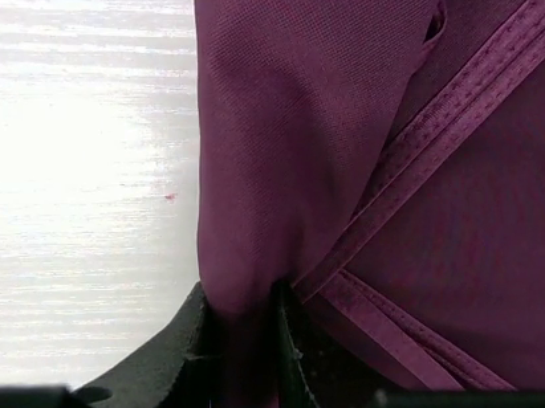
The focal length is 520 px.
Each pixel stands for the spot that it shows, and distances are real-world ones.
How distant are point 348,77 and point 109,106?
6.2 cm

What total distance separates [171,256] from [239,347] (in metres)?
0.036

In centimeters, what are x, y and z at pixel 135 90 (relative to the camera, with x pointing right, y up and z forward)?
(-3.6, 3.0, 13.6)

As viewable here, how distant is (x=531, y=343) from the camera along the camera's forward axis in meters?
0.166

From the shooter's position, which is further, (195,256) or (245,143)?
(195,256)

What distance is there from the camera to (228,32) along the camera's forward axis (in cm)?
12.4

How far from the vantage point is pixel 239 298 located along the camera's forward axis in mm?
128

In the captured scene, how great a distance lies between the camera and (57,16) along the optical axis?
129 millimetres

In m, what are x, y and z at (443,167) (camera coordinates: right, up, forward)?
(0.047, 0.010, 0.145)

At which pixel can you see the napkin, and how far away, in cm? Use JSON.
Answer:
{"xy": [517, 199], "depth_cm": 15.1}

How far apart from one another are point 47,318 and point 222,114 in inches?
3.30

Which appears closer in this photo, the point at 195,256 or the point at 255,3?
the point at 255,3

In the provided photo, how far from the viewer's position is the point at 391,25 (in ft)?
0.418

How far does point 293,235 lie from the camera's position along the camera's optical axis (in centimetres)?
13.3

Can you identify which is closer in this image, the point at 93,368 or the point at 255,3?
the point at 255,3

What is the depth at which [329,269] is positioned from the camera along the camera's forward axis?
15.0 cm

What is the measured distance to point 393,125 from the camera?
0.464 ft
